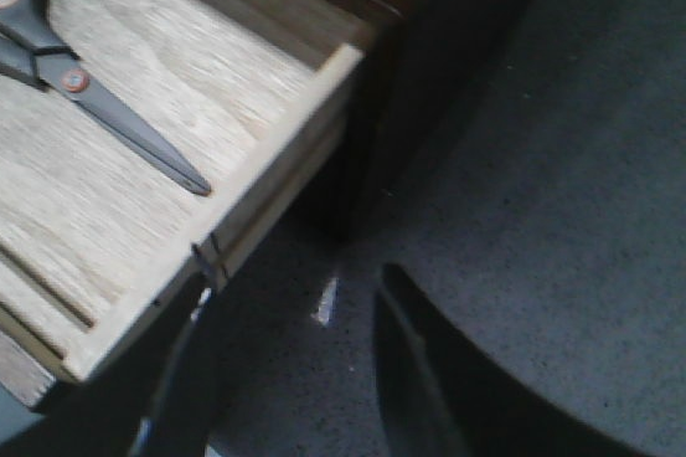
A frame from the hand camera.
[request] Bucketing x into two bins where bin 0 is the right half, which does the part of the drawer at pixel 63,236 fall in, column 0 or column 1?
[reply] column 1
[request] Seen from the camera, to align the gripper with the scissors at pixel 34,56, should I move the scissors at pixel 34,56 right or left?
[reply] right
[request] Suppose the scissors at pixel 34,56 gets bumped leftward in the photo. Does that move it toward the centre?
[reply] no
